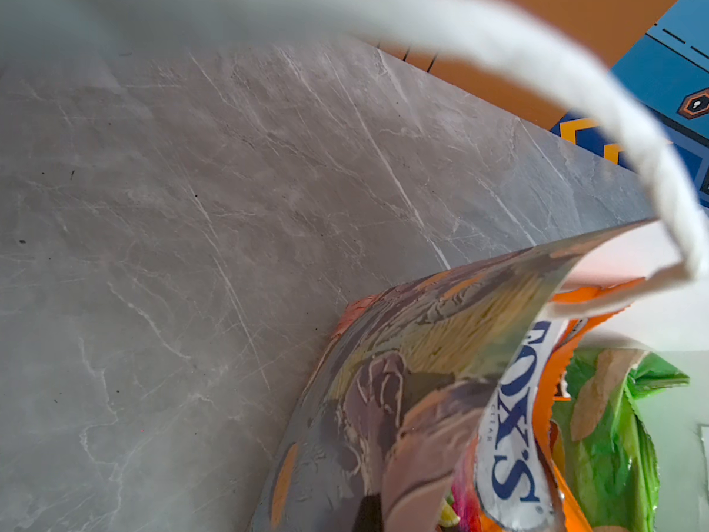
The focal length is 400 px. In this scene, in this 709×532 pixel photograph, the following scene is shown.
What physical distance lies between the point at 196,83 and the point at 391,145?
0.209m

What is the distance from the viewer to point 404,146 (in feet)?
1.547

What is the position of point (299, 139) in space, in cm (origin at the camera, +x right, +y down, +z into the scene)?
(-5.6, -12.3, 43.1)

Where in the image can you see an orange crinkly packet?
(519, 452)

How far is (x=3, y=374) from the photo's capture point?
0.946 ft

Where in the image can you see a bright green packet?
(609, 465)

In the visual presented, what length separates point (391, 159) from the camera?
18.01 inches

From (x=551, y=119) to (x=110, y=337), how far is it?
0.592 m

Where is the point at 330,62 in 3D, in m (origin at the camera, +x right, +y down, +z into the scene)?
(-0.025, -0.224, 0.487)

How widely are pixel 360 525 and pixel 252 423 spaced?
25.8 centimetres

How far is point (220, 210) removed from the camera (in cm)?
37.7

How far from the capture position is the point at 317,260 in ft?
1.258

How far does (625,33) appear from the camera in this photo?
17.84 inches

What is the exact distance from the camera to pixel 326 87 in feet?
1.541

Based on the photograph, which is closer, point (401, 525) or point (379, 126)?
point (401, 525)

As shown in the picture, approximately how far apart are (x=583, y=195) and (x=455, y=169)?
0.670 feet

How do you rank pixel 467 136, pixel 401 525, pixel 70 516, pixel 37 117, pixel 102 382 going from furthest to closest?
pixel 467 136
pixel 37 117
pixel 102 382
pixel 70 516
pixel 401 525

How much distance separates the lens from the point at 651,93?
0.512 metres

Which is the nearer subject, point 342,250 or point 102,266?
point 102,266
